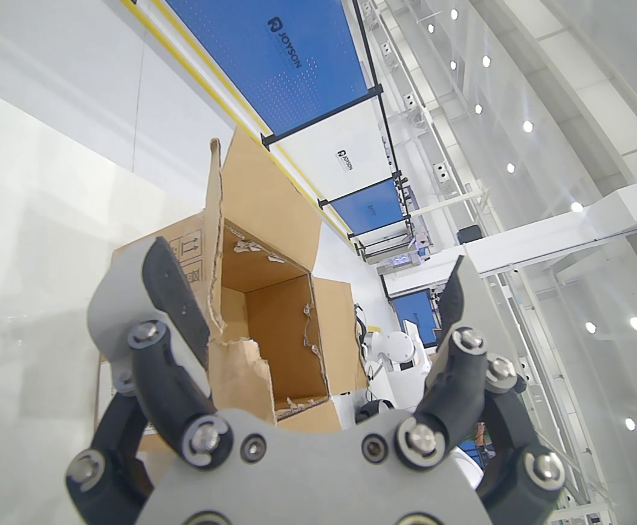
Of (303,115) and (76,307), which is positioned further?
(303,115)

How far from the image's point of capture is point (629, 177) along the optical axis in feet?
16.306

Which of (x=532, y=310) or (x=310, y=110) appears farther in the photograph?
(x=532, y=310)

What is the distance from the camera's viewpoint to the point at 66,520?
25.8cm

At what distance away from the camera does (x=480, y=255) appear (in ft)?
20.442

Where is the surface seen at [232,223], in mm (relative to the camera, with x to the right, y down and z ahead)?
(-110, -50, 367)

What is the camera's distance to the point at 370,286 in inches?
215.81

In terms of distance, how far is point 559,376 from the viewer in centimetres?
678.9

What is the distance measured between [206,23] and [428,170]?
7.244 m

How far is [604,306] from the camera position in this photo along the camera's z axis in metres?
6.416

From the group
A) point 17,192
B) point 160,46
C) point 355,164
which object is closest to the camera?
point 17,192

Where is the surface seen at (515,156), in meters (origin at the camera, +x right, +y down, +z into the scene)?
(5.031, -2.691, 7.095)

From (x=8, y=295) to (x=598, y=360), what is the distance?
9.497 m

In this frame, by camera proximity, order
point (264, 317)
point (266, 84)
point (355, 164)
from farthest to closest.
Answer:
1. point (355, 164)
2. point (266, 84)
3. point (264, 317)

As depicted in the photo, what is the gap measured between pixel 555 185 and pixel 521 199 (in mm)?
765

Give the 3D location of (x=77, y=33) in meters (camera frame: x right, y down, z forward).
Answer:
(-1.022, -0.964, 1.075)

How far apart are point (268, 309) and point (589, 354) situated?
9.090 m

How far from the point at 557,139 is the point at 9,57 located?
8.732 m

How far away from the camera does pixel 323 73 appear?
6.730 feet

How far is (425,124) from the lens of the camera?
7931 mm

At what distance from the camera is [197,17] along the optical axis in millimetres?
1600

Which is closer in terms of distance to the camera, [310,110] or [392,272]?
[310,110]

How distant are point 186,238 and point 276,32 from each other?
203.5 centimetres
